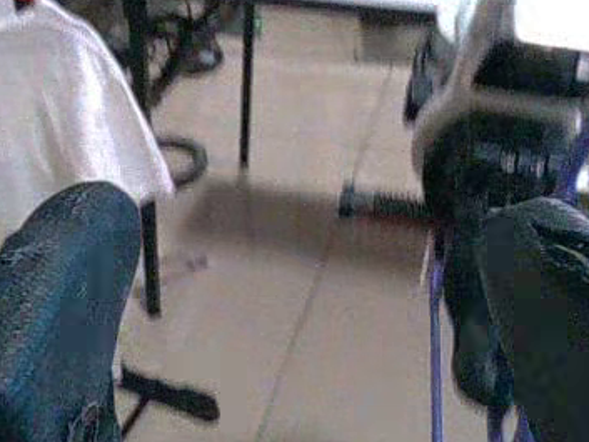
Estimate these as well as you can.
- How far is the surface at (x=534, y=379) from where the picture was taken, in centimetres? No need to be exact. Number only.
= 9
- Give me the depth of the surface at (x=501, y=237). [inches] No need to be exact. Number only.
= 4
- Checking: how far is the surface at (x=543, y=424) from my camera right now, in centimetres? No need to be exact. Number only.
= 9
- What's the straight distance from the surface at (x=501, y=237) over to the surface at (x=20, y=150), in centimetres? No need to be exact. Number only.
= 78
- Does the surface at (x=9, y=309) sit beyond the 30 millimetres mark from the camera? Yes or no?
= yes
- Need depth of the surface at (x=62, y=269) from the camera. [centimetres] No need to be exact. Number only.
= 7
